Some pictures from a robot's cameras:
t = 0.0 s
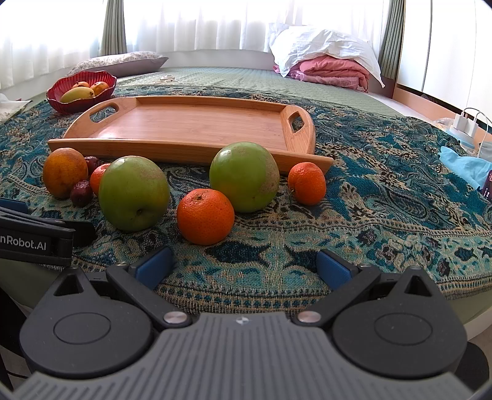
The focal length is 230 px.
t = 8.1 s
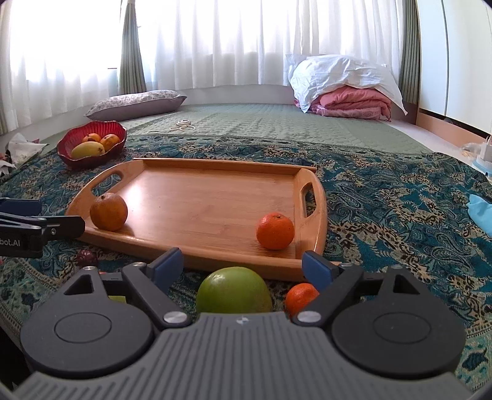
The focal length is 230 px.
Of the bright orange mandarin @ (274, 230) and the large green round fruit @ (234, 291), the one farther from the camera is the bright orange mandarin.
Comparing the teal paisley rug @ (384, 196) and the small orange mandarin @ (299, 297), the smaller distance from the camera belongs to the small orange mandarin.
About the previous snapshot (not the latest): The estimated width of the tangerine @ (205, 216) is 4.0 centimetres.
